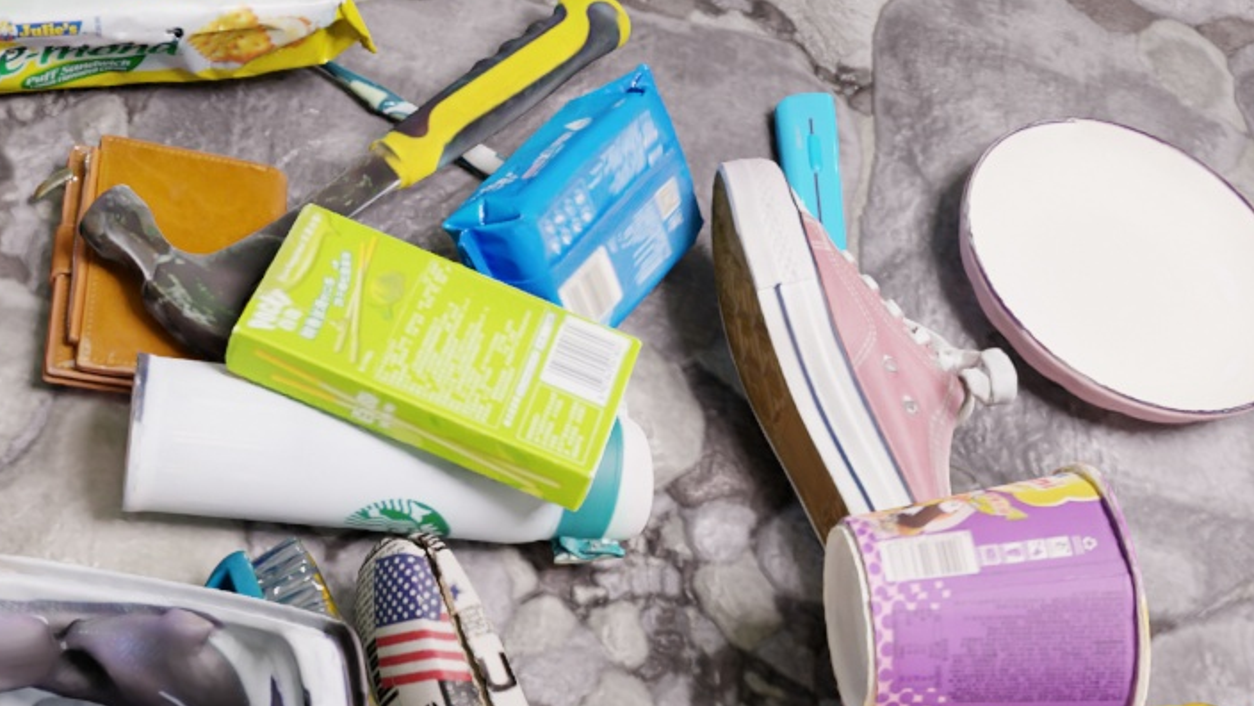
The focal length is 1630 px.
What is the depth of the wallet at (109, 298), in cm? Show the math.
Opposite edges: (118, 136), (118, 393)
Real span parallel to the image plane ≈ 11.7 cm
Span in the image = 393 - 136 = 257 px
Distance = focal length * real span / span in the image = 1630 * 11.7 / 257 = 74.2 cm
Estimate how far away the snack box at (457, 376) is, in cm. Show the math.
Opposite edges: (257, 284), (612, 431)
Real span parallel to the image plane ≈ 15.9 cm
Span in the image = sqrt((612 - 257)^2 + (431 - 284)^2) = 384 px
Distance = focal length * real span / span in the image = 1630 * 15.9 / 384 = 67.5 cm
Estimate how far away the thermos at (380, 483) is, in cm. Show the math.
Opposite edges: (127, 433), (654, 490)
Real span parallel to the image plane ≈ 22.7 cm
Span in the image = sqrt((654 - 127)^2 + (490 - 433)^2) = 530 px
Distance = focal length * real span / span in the image = 1630 * 22.7 / 530 = 69.8 cm
